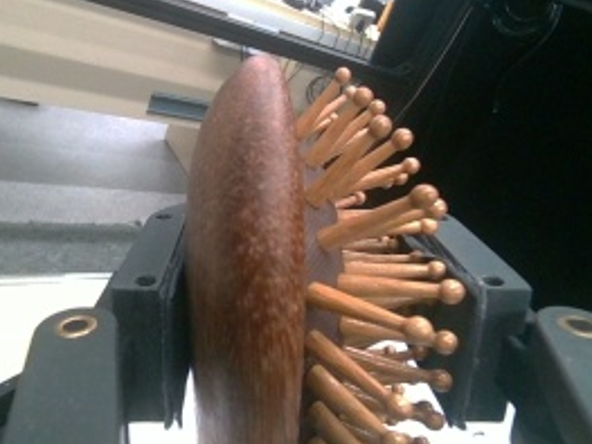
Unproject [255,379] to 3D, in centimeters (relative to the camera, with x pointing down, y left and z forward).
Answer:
(2.1, 0.6, 6.6)

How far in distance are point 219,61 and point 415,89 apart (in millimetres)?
534

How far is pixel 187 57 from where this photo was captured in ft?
4.251

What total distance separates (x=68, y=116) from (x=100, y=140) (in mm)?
198

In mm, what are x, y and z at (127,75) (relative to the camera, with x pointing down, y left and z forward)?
(-387, 447, 1247)

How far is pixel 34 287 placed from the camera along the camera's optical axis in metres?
0.347

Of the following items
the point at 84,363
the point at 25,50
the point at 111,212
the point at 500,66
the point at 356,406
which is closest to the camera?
the point at 84,363

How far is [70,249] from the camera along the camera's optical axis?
1.270m

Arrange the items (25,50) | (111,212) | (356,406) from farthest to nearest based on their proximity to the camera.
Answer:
(111,212)
(25,50)
(356,406)

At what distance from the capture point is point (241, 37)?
3.272 ft

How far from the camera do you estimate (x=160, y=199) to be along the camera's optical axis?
164.4cm

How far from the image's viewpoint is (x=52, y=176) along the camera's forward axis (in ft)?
4.883

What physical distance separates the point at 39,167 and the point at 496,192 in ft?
4.501

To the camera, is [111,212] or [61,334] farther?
[111,212]

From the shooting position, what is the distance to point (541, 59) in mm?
1261

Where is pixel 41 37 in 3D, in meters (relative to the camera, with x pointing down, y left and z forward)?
(-0.436, 0.600, 1.088)

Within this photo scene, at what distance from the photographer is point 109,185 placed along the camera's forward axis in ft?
5.189

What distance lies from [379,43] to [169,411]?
1276mm

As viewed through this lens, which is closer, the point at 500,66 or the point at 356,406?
the point at 356,406

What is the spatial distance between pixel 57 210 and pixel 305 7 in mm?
952

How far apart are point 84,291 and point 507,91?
1272mm

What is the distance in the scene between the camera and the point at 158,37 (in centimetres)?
122.0

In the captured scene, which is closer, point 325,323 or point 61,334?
point 61,334
